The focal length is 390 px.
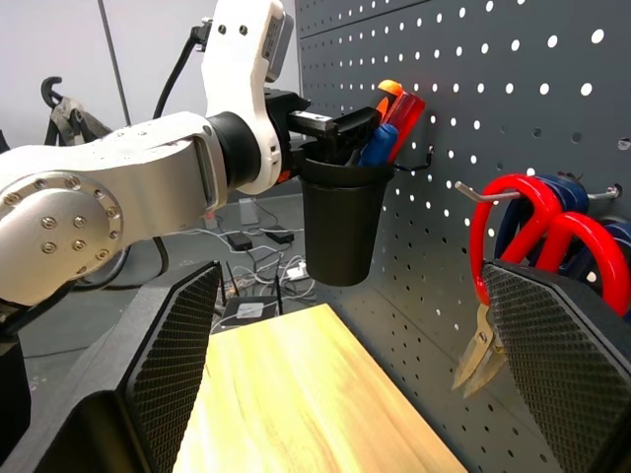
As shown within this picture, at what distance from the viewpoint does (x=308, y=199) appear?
1.005ft

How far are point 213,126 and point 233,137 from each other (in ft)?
0.041

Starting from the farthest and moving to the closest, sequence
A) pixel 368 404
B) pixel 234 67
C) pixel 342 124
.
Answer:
pixel 368 404, pixel 342 124, pixel 234 67

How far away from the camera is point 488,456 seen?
31.4 centimetres

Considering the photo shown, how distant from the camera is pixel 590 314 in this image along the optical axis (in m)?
0.070

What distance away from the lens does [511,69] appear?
0.222 metres

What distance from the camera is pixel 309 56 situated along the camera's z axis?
501mm

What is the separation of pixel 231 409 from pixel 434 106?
1.220ft

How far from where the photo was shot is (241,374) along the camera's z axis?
0.484m

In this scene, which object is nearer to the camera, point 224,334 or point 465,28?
point 465,28

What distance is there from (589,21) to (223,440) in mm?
437

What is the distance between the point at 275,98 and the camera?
0.790ft

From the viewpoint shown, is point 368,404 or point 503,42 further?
point 368,404

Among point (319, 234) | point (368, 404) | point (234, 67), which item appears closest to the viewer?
point (234, 67)

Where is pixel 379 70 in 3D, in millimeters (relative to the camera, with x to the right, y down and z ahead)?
(63, -152, 353)

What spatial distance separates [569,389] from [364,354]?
0.447 m

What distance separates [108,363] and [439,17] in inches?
11.78

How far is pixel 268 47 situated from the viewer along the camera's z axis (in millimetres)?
218

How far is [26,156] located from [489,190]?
8.68 inches

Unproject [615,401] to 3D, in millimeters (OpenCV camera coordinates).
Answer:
(48, 26, 60)

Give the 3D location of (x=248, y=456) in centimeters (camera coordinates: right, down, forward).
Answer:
(-6.0, 21.5, 37.4)

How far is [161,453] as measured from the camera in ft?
0.222

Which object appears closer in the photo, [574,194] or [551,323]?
[551,323]
